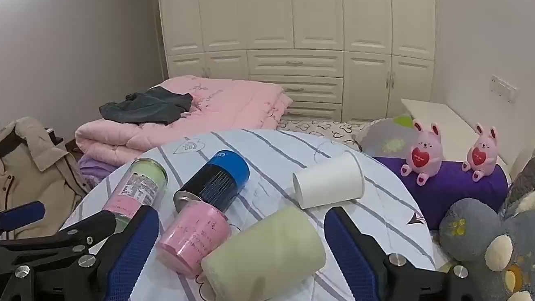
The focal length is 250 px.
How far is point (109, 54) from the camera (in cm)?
265.6
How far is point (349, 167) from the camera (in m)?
0.298
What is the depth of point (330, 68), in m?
1.791
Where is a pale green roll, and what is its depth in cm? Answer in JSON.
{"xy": [272, 255], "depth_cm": 19.6}
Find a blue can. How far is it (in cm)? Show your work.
Location: (218, 182)
Opposite edges: (197, 171), (229, 204)
Size in pixels = √((229 - 197)² + (204 - 171)²) = 46 px
Actual size ≈ 6.1 cm
Distance = focal length · actual size / size in pixels = 250 · 6.1 / 46 = 33.2 cm
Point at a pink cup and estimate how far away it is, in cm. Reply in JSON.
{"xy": [200, 227], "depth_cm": 24.1}
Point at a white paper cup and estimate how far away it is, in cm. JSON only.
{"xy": [336, 180], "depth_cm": 30.0}
